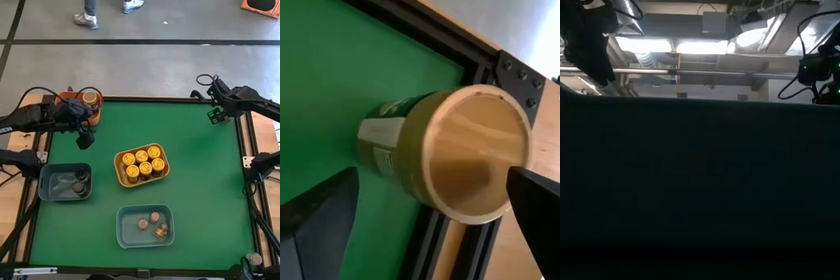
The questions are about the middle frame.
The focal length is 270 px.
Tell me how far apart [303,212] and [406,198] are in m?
0.164

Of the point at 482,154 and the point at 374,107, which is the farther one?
the point at 374,107

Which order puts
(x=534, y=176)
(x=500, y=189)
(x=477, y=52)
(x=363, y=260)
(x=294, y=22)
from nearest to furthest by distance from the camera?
(x=534, y=176) < (x=500, y=189) < (x=294, y=22) < (x=363, y=260) < (x=477, y=52)

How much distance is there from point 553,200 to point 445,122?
1.85 inches

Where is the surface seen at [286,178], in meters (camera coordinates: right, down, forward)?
(-0.095, 0.027, 0.183)

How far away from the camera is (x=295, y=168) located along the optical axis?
0.609 feet

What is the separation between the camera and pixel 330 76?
0.192 meters

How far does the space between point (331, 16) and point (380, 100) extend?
70 millimetres

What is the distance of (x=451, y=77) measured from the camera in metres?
0.239

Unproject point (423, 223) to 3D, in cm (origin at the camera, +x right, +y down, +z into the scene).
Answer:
(0.2, 7.1, 22.8)

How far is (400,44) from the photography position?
0.707 feet

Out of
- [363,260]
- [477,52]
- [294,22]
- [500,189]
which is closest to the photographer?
[500,189]

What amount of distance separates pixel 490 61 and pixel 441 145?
0.164m

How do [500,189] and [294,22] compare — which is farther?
[294,22]

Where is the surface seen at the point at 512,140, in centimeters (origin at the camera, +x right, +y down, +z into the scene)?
(4.1, 0.0, 12.2)

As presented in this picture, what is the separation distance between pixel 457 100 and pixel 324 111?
11.9 cm

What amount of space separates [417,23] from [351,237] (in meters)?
0.178

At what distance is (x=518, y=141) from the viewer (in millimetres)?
123

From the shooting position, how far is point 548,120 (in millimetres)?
292

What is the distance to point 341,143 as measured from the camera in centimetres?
19.9

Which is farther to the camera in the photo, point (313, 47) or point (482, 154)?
point (313, 47)

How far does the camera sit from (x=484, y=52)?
0.240 m

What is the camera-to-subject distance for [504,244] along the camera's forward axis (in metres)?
0.265
